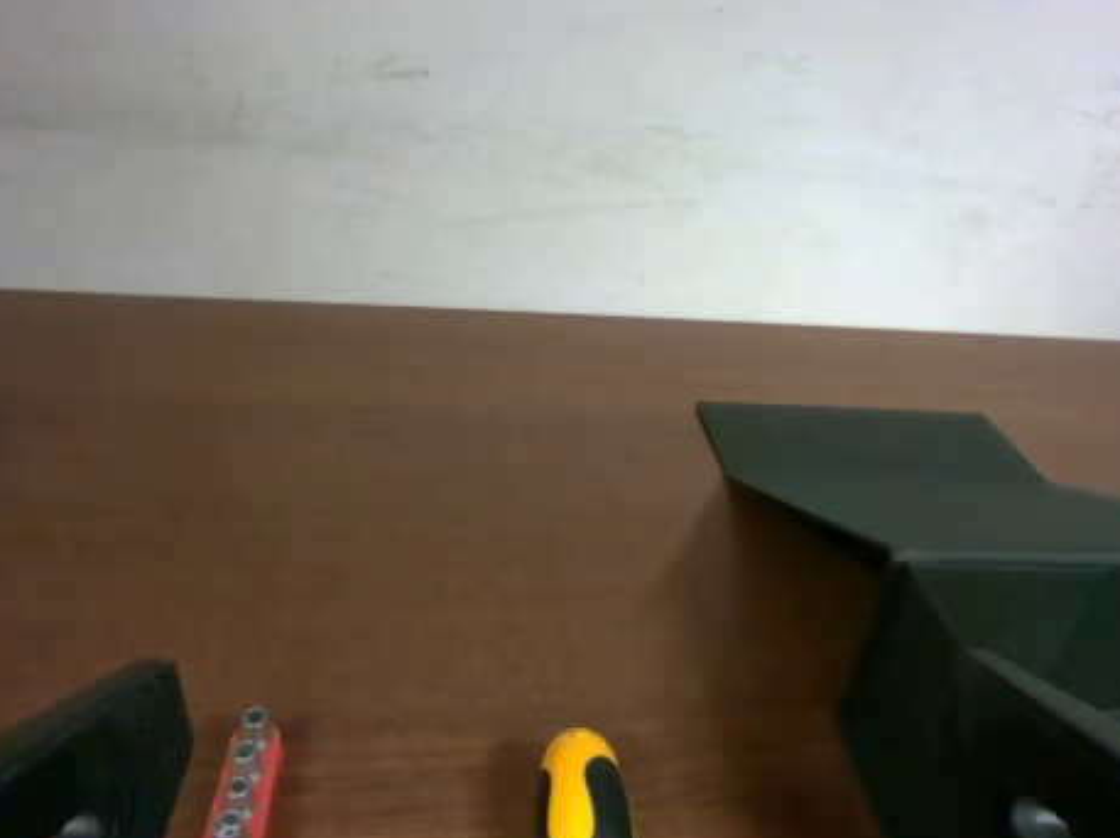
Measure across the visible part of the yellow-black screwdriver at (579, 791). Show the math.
Physical size ≈ 2.6 cm
Endpoints: (540, 791), (623, 791)
Size in the image = 623 − 540 = 83 px
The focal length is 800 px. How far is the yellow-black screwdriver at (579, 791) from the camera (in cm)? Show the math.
Depth = focal length × physical size ÷ size in the image = 800 × 2.6 ÷ 83 = 25.1 cm
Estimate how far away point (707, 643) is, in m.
0.34
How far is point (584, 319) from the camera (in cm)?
63.1
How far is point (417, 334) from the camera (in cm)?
57.9
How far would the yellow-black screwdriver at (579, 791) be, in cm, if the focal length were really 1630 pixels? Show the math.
Depth = focal length × physical size ÷ size in the image = 1630 × 2.6 ÷ 83 = 51.1 cm
